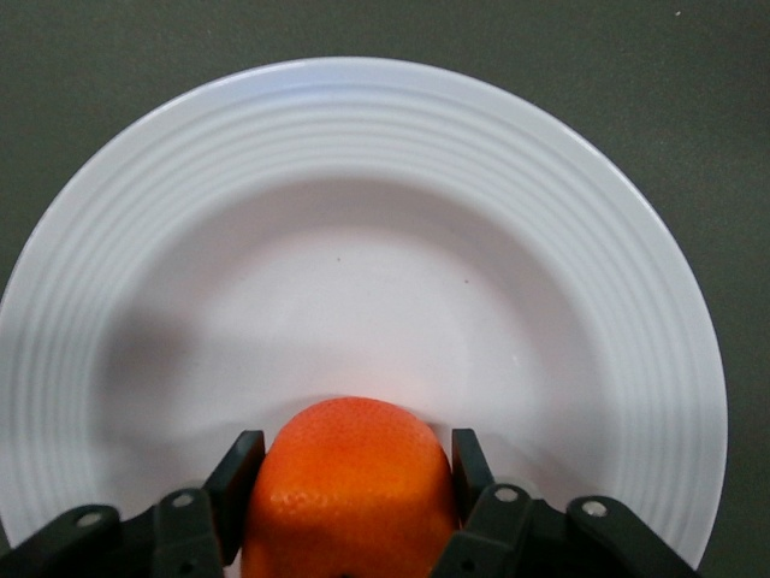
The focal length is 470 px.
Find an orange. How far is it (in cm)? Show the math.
Pixel: (354, 499)
Endpoints: (254, 487), (451, 487)
Span in the image = 451 - 254 = 197 px
Physical span ≈ 5.5 cm
Distance = focal length · physical span / span in the image = 470 · 5.5 / 197 = 13.1 cm
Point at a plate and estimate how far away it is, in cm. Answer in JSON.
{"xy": [308, 231], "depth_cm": 15.2}
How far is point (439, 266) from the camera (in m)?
0.154
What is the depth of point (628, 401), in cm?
14.0
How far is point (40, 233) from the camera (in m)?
0.136
